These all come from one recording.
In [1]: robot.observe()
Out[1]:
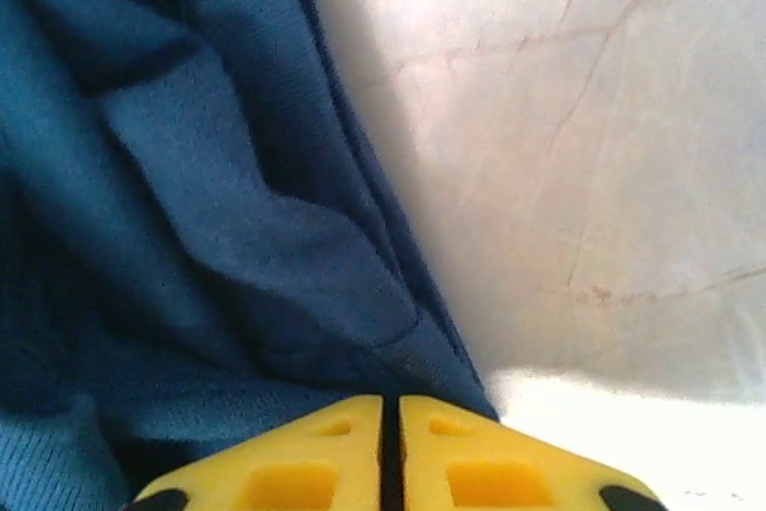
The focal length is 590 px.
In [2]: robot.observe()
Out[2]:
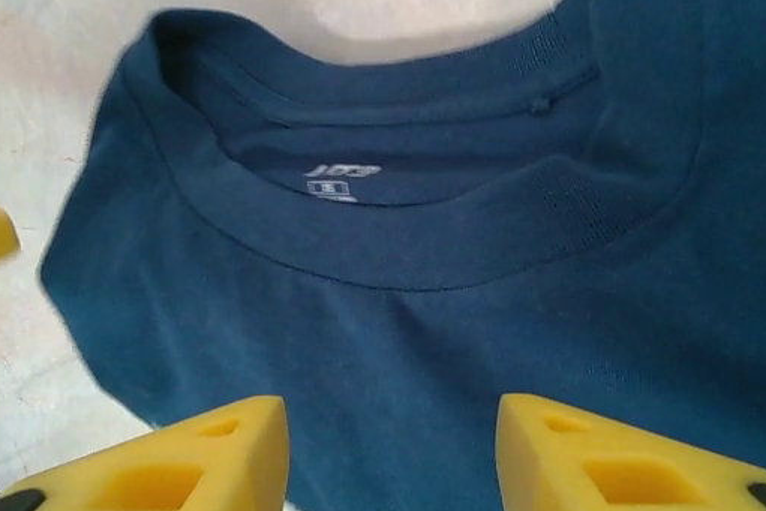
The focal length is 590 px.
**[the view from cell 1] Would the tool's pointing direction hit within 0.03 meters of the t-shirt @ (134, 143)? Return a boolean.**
False

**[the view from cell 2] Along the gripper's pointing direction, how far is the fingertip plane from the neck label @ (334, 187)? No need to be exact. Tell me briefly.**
About 0.09 meters.

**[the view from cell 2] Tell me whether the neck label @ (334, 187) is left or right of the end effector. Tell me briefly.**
Left, no doubt.

